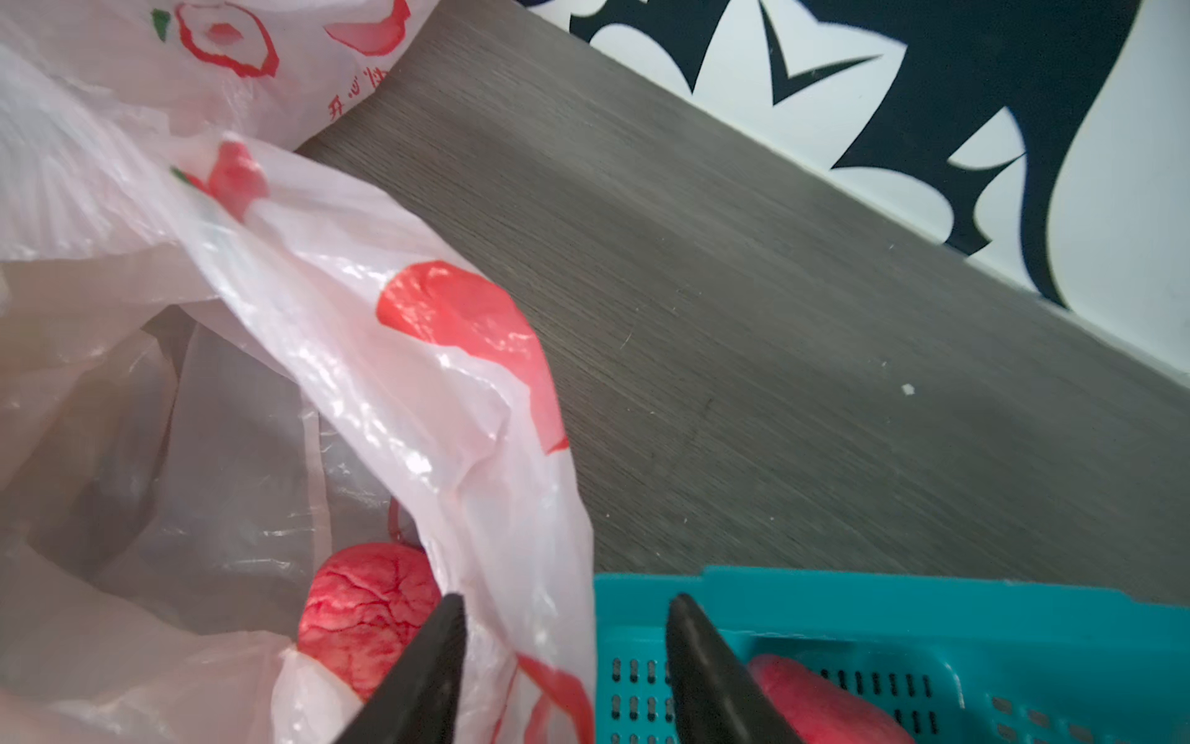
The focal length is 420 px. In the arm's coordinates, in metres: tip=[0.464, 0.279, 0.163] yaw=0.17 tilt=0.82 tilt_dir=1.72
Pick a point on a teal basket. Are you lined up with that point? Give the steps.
Teal basket: pixel (837, 592)
Spot straight below the gripper: (582, 611)
Gap right in the picture ≈ 0.082 m
Gap up in the picture ≈ 0.001 m
Picture right, in the arm's axes = (cos(yaw), sin(yaw)) = (cos(0.17), sin(0.17)) = (0.986, 0.169)
Picture up, in the arm's axes = (-sin(yaw), cos(yaw)) = (-0.169, 0.986)
Move = gap right · picture right + gap up · picture up = 0.082 · (0.986, 0.169) + 0.001 · (-0.169, 0.986) = (0.081, 0.015) m
Goal = tip + move = (0.464, 0.279) + (0.081, 0.015) = (0.545, 0.294) m
Length of the move = √(0.081² + 0.015²) = 0.082 m
Lined up (within 0.02 m)? 0.082 ≥ 0.02, so no
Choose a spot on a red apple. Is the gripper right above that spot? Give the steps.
Red apple: pixel (831, 701)
Spot straight below the gripper: (582, 611)
Gap right in the picture ≈ 0.104 m
Gap up in the picture ≈ -0.042 m
Picture right, in the arm's axes = (cos(yaw), sin(yaw)) = (cos(0.17), sin(0.17)) = (0.986, 0.169)
Picture up, in the arm's axes = (-sin(yaw), cos(yaw)) = (-0.169, 0.986)
Move = gap right · picture right + gap up · picture up = 0.104 · (0.986, 0.169) + (-0.042) · (-0.169, 0.986) = (0.110, -0.024) m
Goal = tip + move = (0.464, 0.279) + (0.110, -0.024) = (0.574, 0.255) m
Length of the move = √(0.110² + (-0.024)²) = 0.113 m
Lined up (within 0.02 m)? 0.113 ≥ 0.02, so no
